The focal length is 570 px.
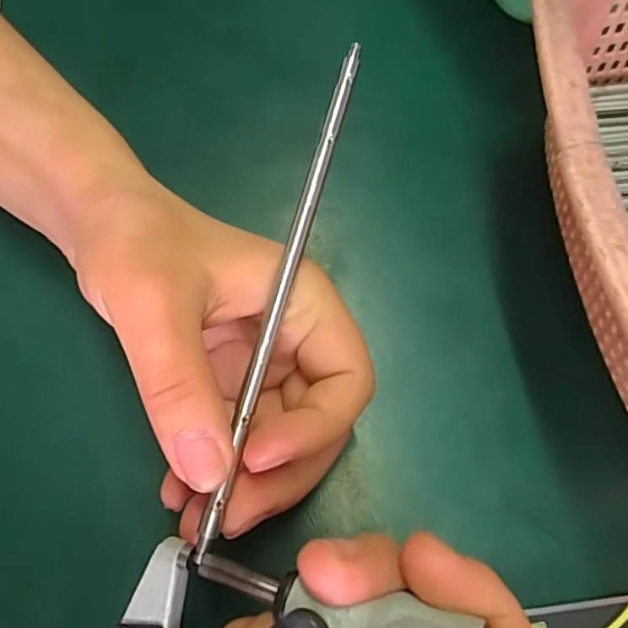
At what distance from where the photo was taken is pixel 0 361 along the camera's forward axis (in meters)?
0.230

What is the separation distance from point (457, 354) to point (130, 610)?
14.9cm

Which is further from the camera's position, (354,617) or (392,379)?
(392,379)

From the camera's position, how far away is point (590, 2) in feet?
0.708

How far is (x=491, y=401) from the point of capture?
224mm

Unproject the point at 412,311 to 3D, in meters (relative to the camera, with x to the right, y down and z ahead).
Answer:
(0.041, -0.001, 0.240)

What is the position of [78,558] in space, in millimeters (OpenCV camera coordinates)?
(-85, 88, 204)

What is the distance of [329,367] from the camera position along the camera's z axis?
16.7 centimetres

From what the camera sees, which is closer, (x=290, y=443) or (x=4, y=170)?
(x=290, y=443)

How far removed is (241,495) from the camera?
155mm

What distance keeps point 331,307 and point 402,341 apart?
71 millimetres

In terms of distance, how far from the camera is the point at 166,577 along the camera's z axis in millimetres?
151

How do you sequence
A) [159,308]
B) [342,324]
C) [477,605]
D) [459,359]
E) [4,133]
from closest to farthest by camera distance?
[477,605]
[159,308]
[342,324]
[4,133]
[459,359]

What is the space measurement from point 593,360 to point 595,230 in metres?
0.077

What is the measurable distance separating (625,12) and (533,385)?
0.514 ft

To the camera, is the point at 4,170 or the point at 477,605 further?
the point at 4,170

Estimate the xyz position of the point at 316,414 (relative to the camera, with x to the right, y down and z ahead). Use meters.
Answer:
(0.001, 0.028, 0.159)

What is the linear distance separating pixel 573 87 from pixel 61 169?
168 millimetres

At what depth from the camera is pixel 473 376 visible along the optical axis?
0.229m

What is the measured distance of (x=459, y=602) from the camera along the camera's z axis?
12.4cm

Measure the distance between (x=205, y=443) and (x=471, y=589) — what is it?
0.073 metres

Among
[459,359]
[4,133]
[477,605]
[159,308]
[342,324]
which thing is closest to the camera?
[477,605]

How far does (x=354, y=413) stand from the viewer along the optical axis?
6.46 inches
